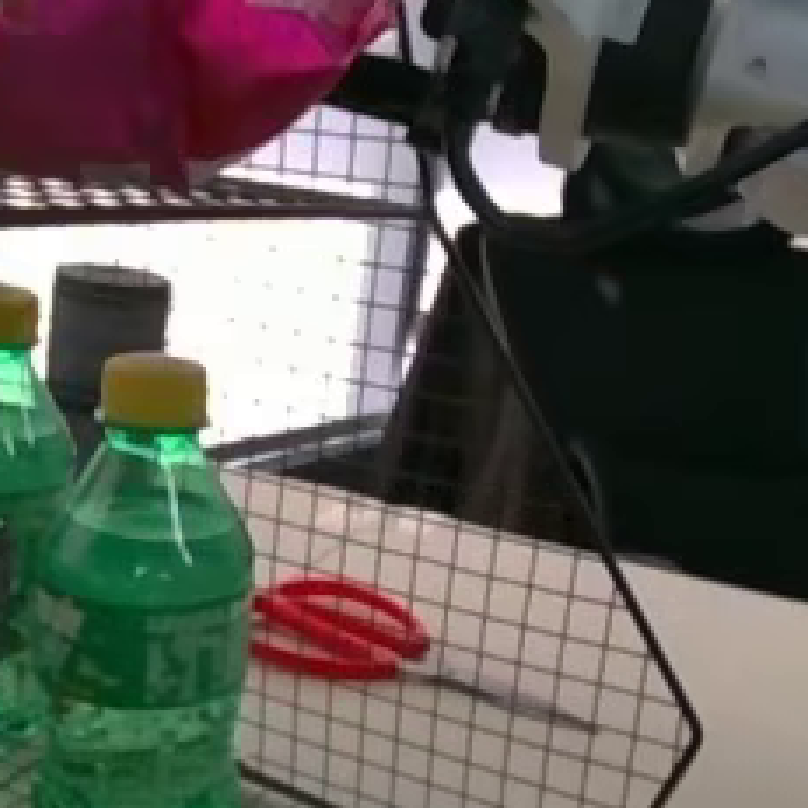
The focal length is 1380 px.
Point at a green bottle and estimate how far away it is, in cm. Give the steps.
Pixel: (141, 610)
Opposite edges: (34, 627), (247, 639)
Apparent span = √((247 - 34)² + (639 - 627)²) = 213 px
True span ≈ 5.9 cm
Depth = focal length × true span / apparent span = 1380 × 5.9 / 213 = 38.2 cm
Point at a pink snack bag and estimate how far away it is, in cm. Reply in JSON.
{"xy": [103, 43], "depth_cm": 25.3}
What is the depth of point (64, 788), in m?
0.382
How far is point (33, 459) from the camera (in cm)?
43.8
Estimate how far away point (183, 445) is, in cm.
37.9
